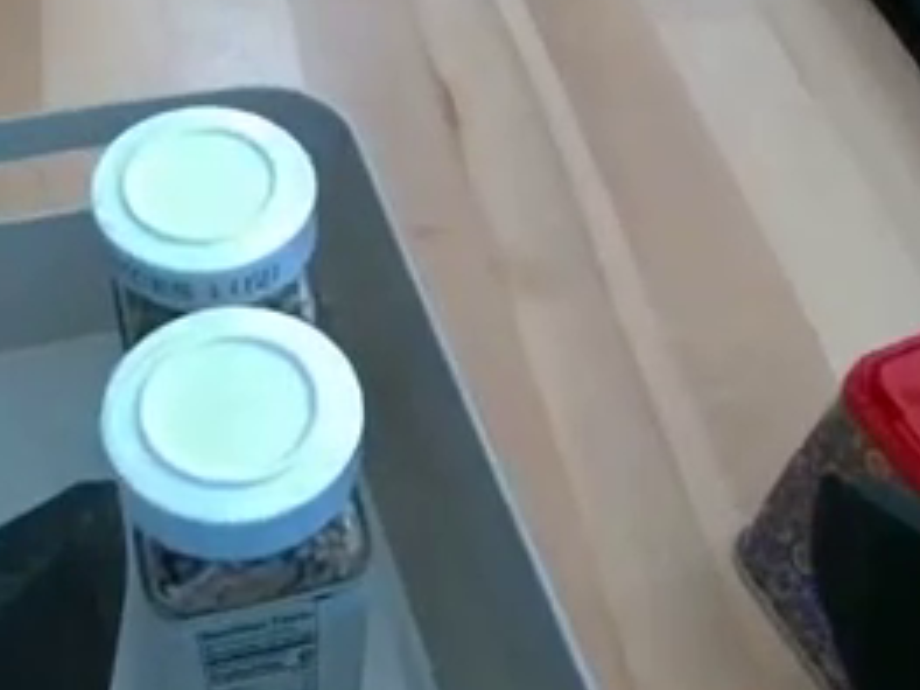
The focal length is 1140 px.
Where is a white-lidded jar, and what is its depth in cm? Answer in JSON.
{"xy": [204, 176], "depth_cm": 22.6}
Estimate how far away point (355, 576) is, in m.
0.211
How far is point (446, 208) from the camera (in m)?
0.382
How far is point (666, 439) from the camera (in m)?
0.331
